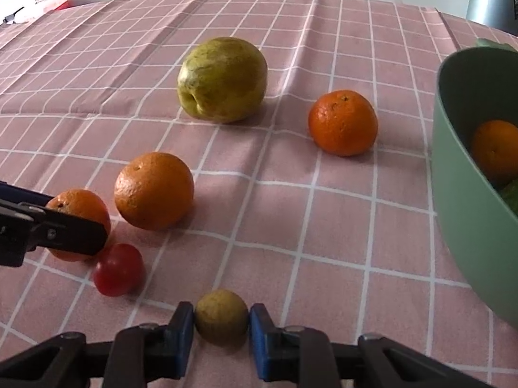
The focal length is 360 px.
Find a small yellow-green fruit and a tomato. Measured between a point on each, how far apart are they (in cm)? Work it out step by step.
Small yellow-green fruit: pixel (220, 321), depth ≈ 14.0 cm
Tomato: pixel (118, 269), depth ≈ 18.0 cm
Difference across the image ≈ 5.6 cm
Depth difference = 18.0 − 14.0 = 4.0 cm
Straight-line distance = √(difference across the image² + depth difference²) = √(5.6² + 4.0²) = 6.9 cm
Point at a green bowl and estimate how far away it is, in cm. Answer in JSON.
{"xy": [465, 212], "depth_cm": 12.9}
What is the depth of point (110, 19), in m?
0.461
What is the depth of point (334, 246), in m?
0.193
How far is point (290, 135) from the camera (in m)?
0.246
